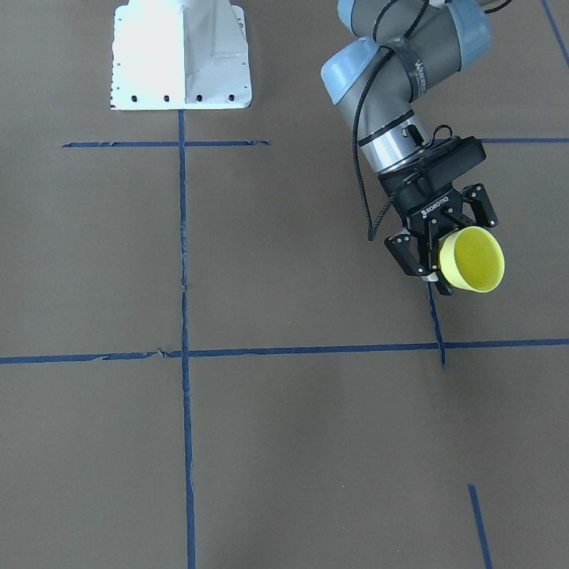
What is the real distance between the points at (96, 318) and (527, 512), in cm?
68.1
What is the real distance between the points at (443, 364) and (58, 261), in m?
0.633
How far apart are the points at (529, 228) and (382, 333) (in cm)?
35.1
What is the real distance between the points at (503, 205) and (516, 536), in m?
0.548
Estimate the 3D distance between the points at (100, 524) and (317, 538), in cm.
29.2
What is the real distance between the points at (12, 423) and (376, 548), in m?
0.534
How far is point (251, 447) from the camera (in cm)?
78.3
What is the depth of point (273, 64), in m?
1.085
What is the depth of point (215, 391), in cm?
81.4
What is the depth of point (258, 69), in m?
1.071
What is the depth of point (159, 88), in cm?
102.9
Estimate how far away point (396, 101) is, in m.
0.645
